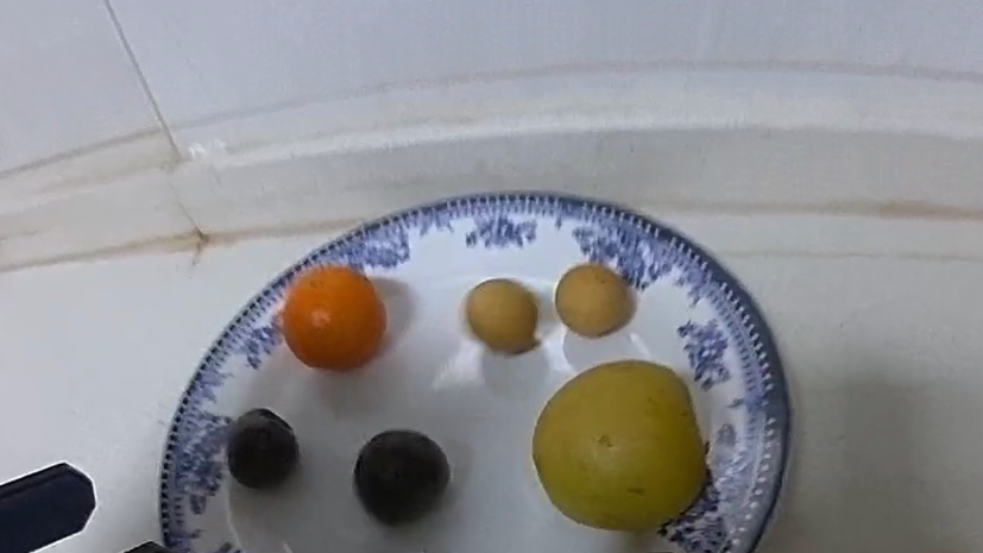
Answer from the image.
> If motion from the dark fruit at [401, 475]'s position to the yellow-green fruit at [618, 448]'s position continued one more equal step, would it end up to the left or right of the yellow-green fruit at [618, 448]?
Right
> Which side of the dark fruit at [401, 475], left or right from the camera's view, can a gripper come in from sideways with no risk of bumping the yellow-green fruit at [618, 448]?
Left
